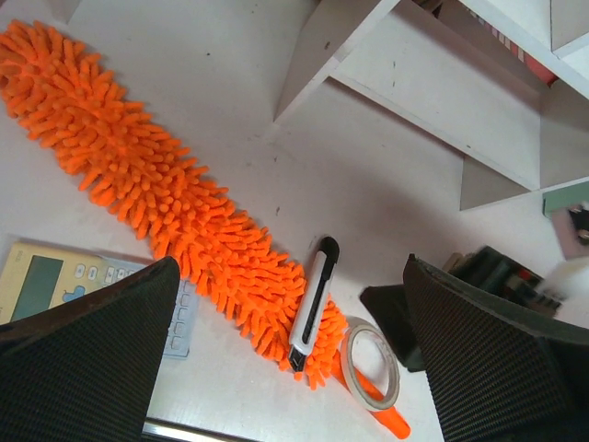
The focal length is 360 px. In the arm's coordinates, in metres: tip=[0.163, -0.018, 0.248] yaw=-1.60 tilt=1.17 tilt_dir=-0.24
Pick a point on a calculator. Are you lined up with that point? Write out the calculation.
Calculator: at (43, 276)
Spot straight below the gripper: (189, 292)
Offset right in the picture ≈ -0.121 m
Offset up in the picture ≈ 0.009 m
Picture right, in the arm's axes = (cos(yaw), sin(yaw)) = (cos(-1.60), sin(-1.60)) = (-0.029, -1.000)
Picture up, in the arm's axes = (-sin(yaw), cos(yaw)) = (1.000, -0.029)
Move = offset right * picture right + offset up * picture up = -0.121 * (-0.029, -1.000) + 0.009 * (1.000, -0.029) = (0.013, 0.121) m
Target = tip + move = (0.163, -0.018) + (0.013, 0.121) = (0.176, 0.103) m
Length of the move = sqrt(0.013^2 + 0.121^2) = 0.122 m
Lined up (within 0.02 m)? 0.122 >= 0.02, so no
